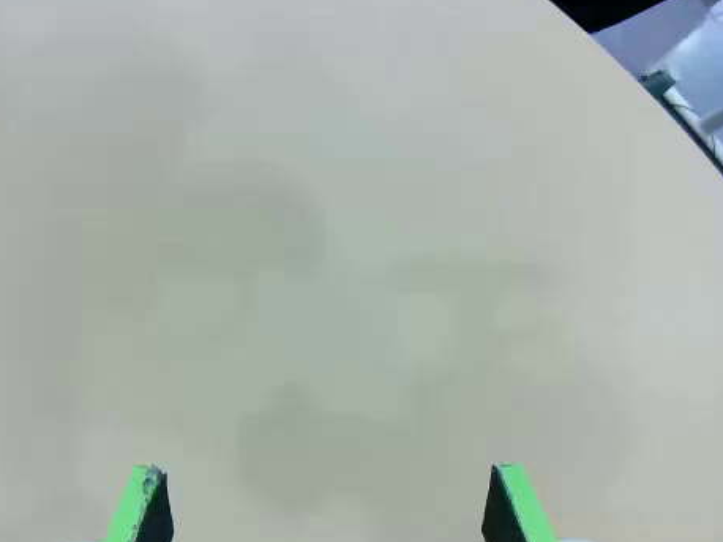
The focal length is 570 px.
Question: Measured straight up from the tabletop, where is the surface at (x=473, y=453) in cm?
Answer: roughly 0.0 cm

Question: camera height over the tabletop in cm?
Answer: roughly 25.7 cm

